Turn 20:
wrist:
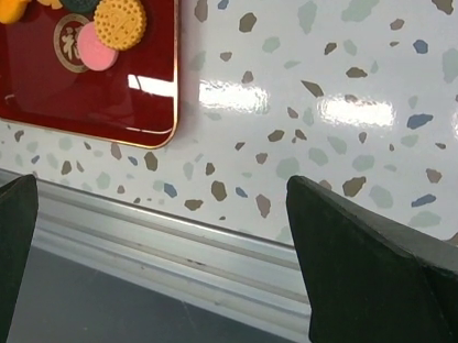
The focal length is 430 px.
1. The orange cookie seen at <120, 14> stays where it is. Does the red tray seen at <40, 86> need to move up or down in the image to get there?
Up.
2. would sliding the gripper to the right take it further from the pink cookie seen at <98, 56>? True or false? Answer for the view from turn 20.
True.
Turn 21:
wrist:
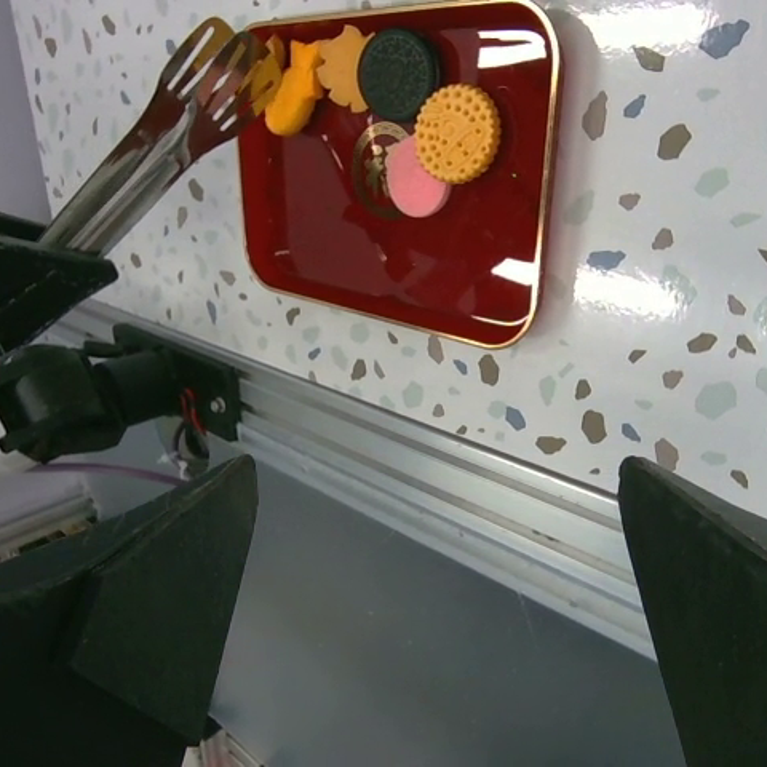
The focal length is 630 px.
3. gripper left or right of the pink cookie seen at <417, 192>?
Right.
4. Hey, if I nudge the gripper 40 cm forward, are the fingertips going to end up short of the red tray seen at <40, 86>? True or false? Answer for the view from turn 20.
False.
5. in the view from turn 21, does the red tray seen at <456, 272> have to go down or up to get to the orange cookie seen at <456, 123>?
Up.
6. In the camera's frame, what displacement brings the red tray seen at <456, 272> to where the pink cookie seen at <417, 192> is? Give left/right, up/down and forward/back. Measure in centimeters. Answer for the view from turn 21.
2.2 cm left, 4.3 cm up, 1.0 cm back.
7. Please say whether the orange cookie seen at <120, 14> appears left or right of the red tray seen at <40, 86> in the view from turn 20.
Right.
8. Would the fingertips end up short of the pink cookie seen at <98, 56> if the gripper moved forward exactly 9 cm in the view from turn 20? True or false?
True.
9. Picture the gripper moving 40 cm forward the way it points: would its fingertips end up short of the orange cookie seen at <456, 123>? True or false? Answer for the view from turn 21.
False.
